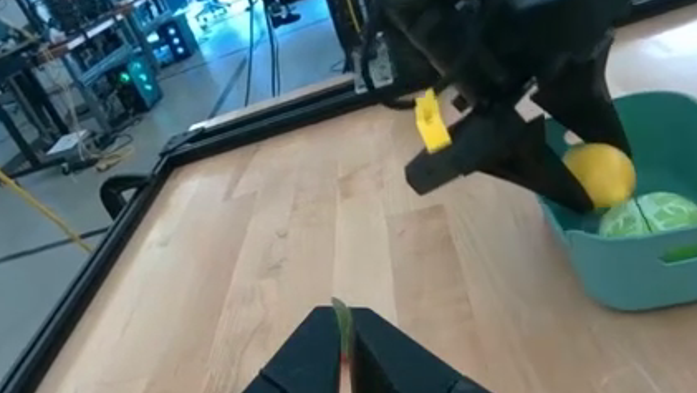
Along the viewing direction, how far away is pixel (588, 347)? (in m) 0.289 metres
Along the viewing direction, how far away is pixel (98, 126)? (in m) 4.467 metres
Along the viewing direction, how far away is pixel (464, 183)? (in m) 0.474 metres
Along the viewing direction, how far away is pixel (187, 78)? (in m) 5.127 metres
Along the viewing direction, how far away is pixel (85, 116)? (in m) 4.552 metres
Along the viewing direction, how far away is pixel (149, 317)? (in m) 0.445 metres
